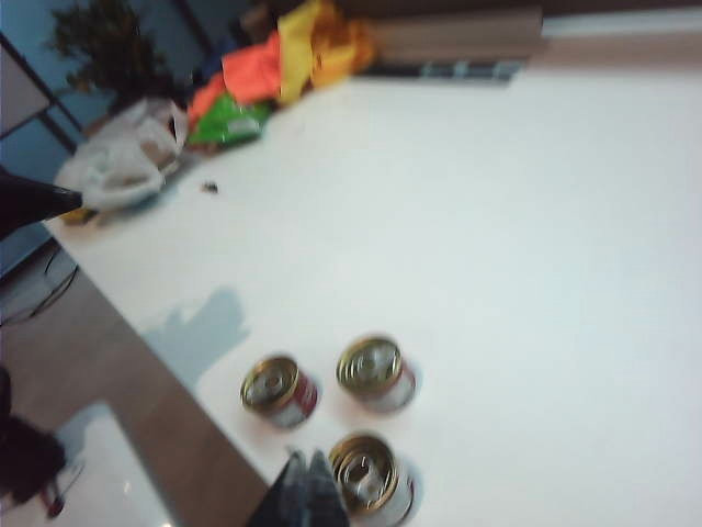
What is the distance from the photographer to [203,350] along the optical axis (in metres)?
0.533

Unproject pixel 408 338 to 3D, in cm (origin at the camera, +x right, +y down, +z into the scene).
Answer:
(4.4, 6.6, 43.0)

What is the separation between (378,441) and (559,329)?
160mm

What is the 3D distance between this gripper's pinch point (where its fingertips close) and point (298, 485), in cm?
1.1

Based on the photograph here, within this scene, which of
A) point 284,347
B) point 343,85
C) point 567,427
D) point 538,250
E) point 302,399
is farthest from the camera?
point 343,85

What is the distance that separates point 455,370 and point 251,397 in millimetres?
166

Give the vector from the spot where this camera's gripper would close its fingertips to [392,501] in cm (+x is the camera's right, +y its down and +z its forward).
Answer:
(3.0, 11.0, 21.3)

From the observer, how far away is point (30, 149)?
236.8 centimetres

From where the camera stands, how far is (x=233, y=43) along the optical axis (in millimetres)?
1080

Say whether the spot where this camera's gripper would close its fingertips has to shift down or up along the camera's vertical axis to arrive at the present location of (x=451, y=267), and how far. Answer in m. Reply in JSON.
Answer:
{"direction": "up", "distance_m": 0.032}

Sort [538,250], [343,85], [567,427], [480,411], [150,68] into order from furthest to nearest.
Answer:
[150,68], [343,85], [538,250], [480,411], [567,427]

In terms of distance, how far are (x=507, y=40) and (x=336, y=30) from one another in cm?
36.6

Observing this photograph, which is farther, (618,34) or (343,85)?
(343,85)

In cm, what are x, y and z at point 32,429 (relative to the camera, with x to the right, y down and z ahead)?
(-31.1, 16.1, 47.8)

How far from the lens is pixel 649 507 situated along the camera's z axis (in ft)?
0.898

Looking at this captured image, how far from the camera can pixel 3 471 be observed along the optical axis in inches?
17.45

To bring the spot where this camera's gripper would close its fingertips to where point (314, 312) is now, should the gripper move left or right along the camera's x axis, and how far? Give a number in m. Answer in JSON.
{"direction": "left", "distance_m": 0.035}

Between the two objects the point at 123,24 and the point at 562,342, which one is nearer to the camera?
the point at 562,342

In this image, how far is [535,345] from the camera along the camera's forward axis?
375 millimetres

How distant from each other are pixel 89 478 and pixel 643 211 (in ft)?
1.829

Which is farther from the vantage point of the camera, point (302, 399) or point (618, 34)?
point (618, 34)

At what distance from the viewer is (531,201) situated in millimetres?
492

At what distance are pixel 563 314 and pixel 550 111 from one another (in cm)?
30.6

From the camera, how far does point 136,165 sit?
0.846m

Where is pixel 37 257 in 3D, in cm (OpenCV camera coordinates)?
(-172.0, -2.4, 269.9)

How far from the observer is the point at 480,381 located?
373 millimetres
